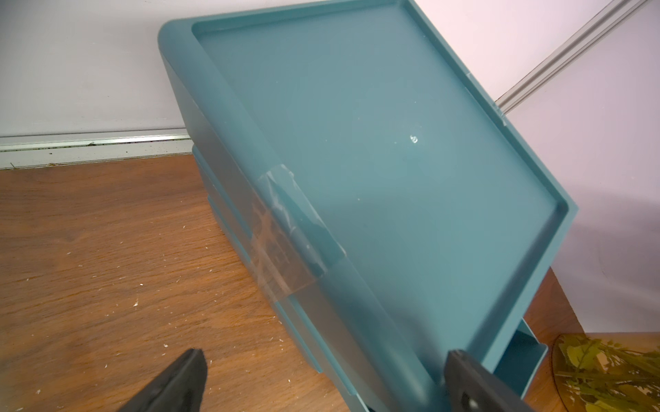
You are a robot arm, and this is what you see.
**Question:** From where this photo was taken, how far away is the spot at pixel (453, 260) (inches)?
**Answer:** 4.8

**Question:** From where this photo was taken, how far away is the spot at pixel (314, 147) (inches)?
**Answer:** 4.6

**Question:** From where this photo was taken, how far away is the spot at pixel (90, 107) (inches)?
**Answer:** 10.5

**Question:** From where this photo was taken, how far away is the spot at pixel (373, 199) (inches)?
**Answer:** 4.7

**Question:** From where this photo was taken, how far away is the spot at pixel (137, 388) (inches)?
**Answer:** 8.9

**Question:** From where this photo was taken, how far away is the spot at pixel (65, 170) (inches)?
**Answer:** 10.7

